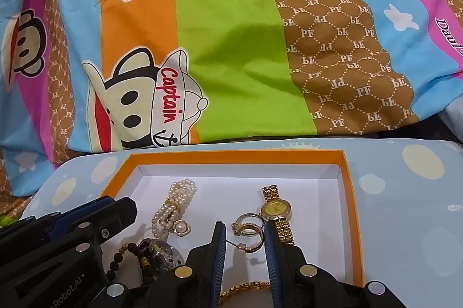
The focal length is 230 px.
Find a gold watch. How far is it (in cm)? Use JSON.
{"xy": [277, 208], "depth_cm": 16.6}
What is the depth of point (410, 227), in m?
0.135
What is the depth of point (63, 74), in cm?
32.4
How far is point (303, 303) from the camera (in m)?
0.066
